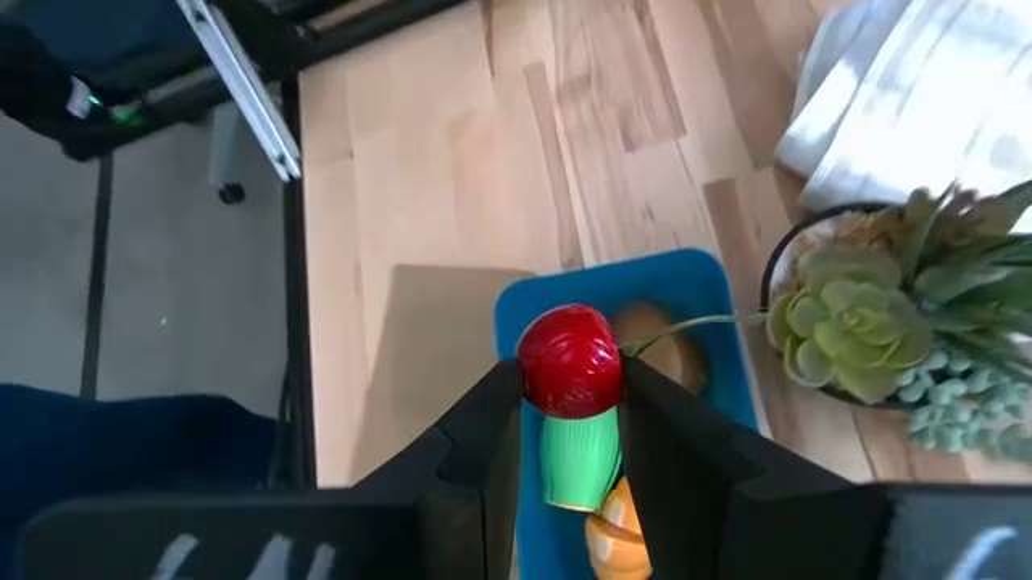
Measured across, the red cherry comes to 2 centimetres.
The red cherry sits 10 centimetres from the camera.
